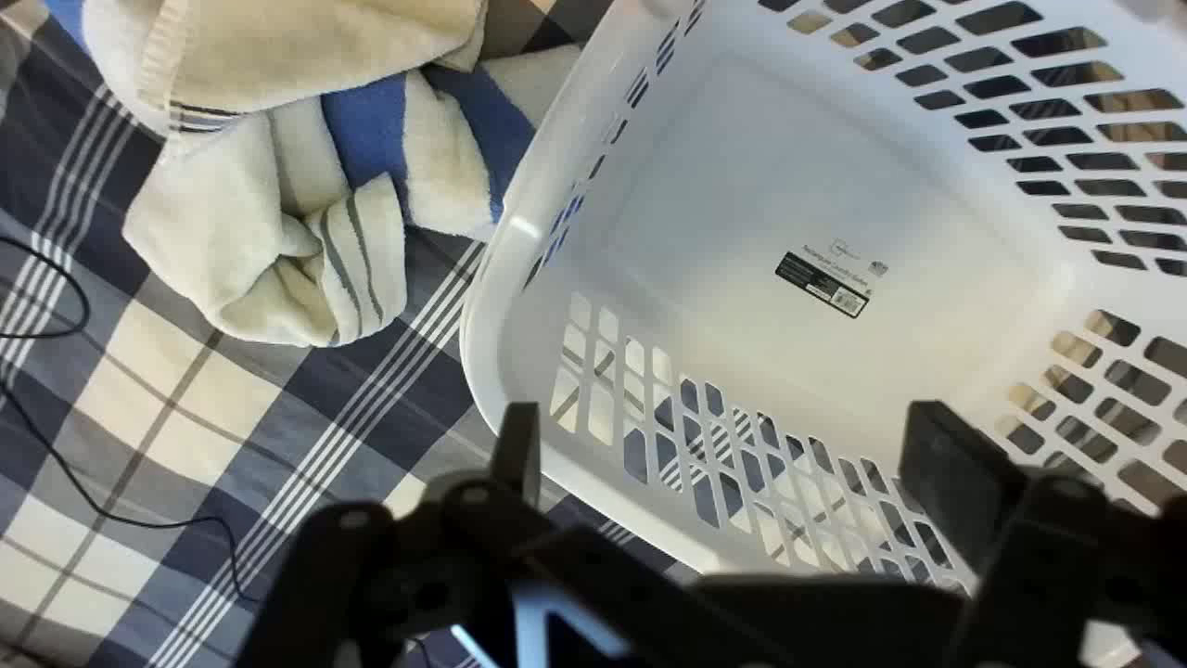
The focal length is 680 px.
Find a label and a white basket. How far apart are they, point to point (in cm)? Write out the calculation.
Label: at (797, 270), depth ~ 64.5 cm
White basket: at (933, 145), depth ~ 59.7 cm
Gap in the image plane ~ 14.8 cm
Depth gap = 64.5 - 59.7 = 4.8 cm
Straight-line distance = sqrt(gap in the image plane**2 + depth gap**2) = sqrt(14.8**2 + 4.8**2) = 15.6 cm
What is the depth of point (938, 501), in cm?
14.6
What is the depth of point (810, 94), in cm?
58.1
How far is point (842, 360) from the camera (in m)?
0.686
